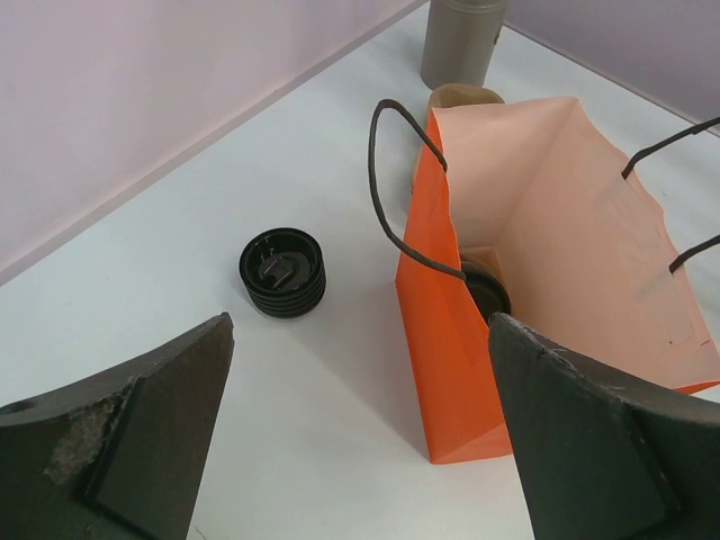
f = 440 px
Test item: indicate whether the black lid near (281, 267) is located left or right of the gripper. Tell me briefly.
left
